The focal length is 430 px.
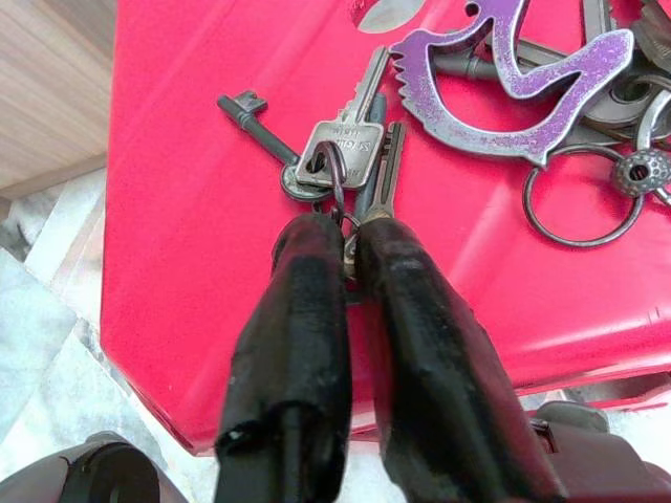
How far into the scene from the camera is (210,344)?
13.1 cm

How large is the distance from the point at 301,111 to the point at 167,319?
0.083 metres

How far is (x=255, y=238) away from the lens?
0.134 m

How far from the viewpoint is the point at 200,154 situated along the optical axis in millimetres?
157

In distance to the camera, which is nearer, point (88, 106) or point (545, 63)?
point (545, 63)

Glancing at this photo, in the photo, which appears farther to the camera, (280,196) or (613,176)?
(280,196)

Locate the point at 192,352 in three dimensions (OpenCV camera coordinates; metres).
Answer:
(-0.044, 0.034, 0.133)

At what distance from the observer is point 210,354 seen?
0.130m

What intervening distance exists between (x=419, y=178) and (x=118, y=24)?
0.182 metres

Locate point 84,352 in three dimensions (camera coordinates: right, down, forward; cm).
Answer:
(-44.1, 19.3, 74.5)

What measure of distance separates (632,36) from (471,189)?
4.6 cm

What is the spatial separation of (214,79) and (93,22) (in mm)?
525

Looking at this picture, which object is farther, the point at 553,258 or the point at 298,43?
the point at 298,43

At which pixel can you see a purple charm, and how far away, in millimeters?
(502, 88), 115 millimeters

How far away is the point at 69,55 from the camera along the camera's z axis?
1.726 feet

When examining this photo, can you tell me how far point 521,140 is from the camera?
10.1cm

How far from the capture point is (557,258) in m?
0.097

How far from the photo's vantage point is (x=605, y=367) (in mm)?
91
